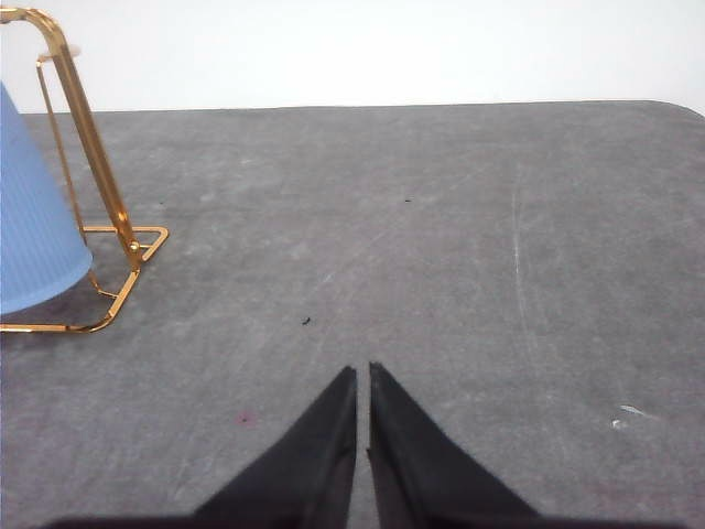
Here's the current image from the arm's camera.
distance camera the cup located at (x=28, y=231)
[cm] Tell me briefly.
Answer:
The cup located at (x=28, y=231) sits about 25.9 cm away.
Check which of the spot at (x=166, y=21) and the spot at (x=240, y=495) is farther from the camera. Tell me briefly.
Answer:
The spot at (x=166, y=21) is farther.
Out of the spot at (x=167, y=281) and the spot at (x=35, y=120), which is closer in? Tell me briefly.
Answer:
It looks like the spot at (x=167, y=281) is nearer.
Based on this photo, what's the distance between the spot at (x=167, y=281) and the cup located at (x=28, y=231), in cm? Tell me briefly.
Answer:
roughly 10.4 cm
